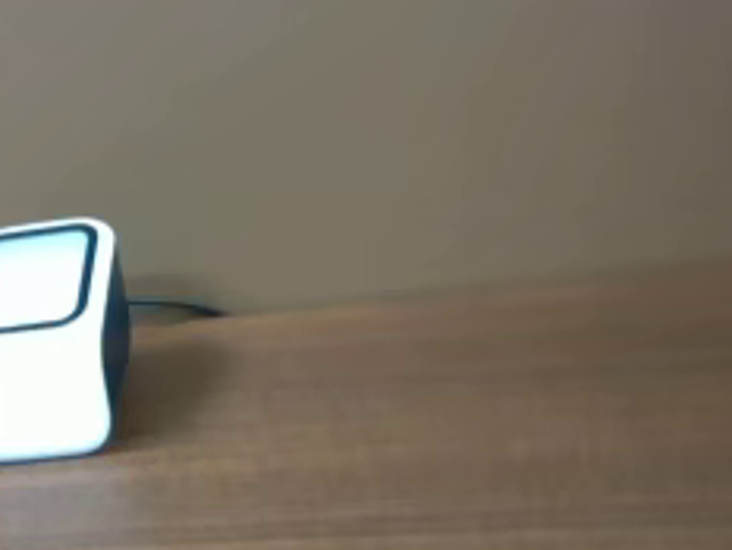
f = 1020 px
<question>Which sits closer to the camera, pixel x=573, y=457 or pixel x=400, y=83, in this frame?</question>
<answer>Pixel x=573, y=457</answer>
<question>Say how far pixel x=535, y=102 is from pixel x=453, y=542. In inches, please.</question>
<answer>10.8 inches</answer>
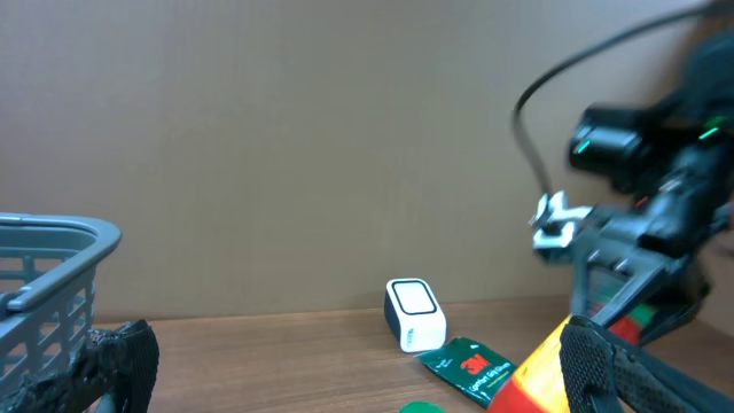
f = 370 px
<question>Which sits closer to the camera, pixel x=161, y=88 or pixel x=501, y=240, in this frame?</question>
<answer>Pixel x=161, y=88</answer>
<question>Say how far pixel x=161, y=88 is from pixel x=401, y=106. In inches, please.</question>
<answer>15.7 inches</answer>
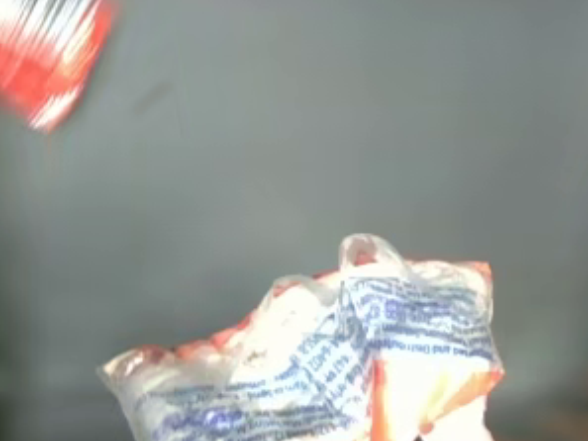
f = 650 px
<question>Which sits closer to the camera, pixel x=513, y=208 or pixel x=244, y=396, in this frame?</question>
<answer>Pixel x=244, y=396</answer>
<question>Say how far pixel x=230, y=62 is from pixel x=513, y=208. In inches, please.</question>
<answer>4.7 inches</answer>
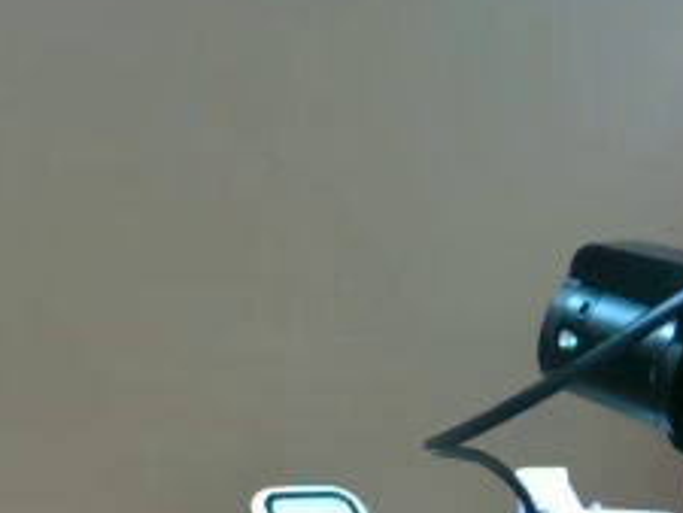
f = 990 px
<question>Which sits closer to the camera, pixel x=426, y=302 or pixel x=13, y=40, in this frame?</question>
<answer>Pixel x=13, y=40</answer>
<question>Say how far pixel x=232, y=429 is from pixel x=159, y=505. In inches, please.</question>
<answer>3.2 inches</answer>
